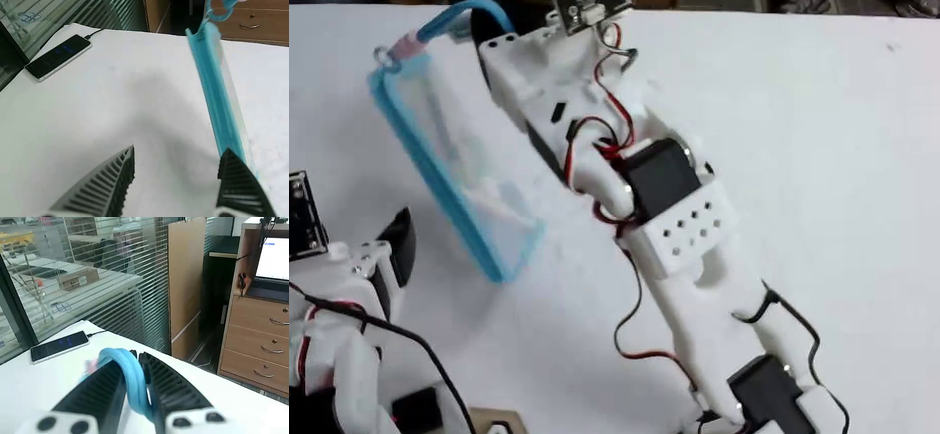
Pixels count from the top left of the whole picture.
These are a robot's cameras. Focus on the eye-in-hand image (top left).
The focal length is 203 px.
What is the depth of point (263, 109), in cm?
37.1
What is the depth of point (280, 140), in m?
0.332
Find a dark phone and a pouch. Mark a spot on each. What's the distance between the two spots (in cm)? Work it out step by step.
Dark phone: pixel (59, 56), depth ≈ 53.8 cm
Pouch: pixel (217, 90), depth ≈ 21.3 cm
Offset in the image plane ≈ 32.3 cm
Depth offset = 53.8 - 21.3 = 32.5 cm
Straight-line distance = √(offset in the image plane² + depth offset²) = √(32.3² + 32.5²) = 45.8 cm
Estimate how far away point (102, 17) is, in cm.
86.3
